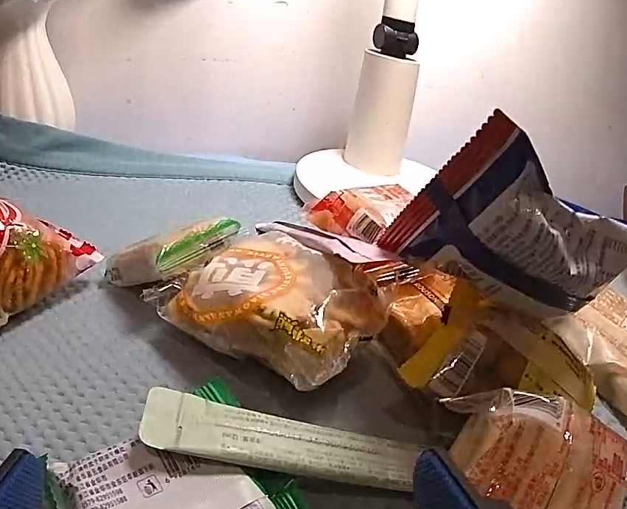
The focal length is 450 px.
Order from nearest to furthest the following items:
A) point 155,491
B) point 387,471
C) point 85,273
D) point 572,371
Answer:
1. point 155,491
2. point 387,471
3. point 572,371
4. point 85,273

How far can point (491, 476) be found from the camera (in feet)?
0.381

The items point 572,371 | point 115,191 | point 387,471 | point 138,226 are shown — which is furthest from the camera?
point 115,191

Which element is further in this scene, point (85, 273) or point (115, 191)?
point (115, 191)

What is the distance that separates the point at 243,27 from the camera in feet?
1.217

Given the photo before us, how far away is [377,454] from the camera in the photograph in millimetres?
148

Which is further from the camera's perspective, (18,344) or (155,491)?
(18,344)

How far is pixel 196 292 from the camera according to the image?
0.181 m

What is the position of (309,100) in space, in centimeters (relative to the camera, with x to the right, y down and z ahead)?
(0.1, -14.7, 41.8)

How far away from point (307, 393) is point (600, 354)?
171 mm

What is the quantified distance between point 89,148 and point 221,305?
234mm

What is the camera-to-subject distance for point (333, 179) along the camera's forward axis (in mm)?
349

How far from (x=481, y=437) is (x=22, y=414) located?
168mm

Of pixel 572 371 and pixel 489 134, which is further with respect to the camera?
pixel 572 371

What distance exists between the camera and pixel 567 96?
45.4cm

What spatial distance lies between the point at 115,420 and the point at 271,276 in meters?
0.085

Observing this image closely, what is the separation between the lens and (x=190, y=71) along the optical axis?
1.250 ft

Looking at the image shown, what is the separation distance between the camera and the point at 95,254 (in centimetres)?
21.5

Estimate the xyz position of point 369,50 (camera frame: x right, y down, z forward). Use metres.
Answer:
(0.050, -0.162, 0.335)

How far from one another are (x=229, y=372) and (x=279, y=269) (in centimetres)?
4.8

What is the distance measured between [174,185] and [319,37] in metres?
0.196

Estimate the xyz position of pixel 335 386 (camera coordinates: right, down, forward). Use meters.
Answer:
(0.010, 0.056, 0.189)

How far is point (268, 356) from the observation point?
16.9 cm
